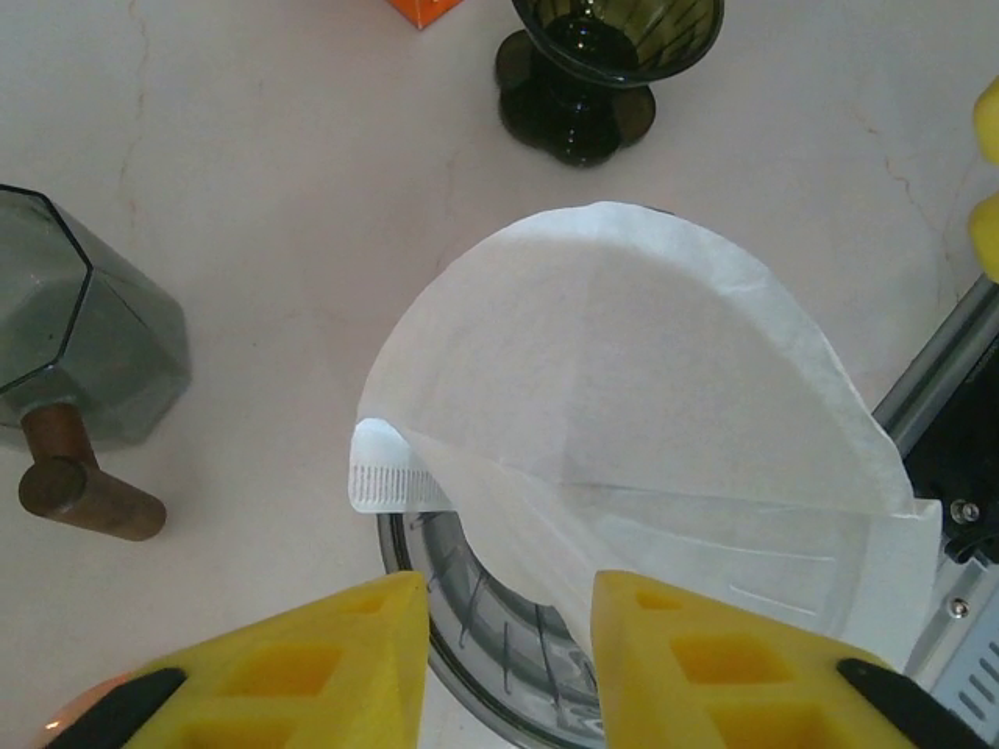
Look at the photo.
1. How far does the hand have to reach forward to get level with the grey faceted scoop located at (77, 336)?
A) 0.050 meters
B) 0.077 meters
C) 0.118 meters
C
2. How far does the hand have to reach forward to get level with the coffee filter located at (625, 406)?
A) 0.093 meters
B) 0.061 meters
B
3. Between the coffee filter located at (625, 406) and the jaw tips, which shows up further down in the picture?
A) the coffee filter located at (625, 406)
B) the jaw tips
B
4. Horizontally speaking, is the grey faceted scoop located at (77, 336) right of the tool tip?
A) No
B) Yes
A
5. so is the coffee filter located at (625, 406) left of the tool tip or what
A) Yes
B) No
B
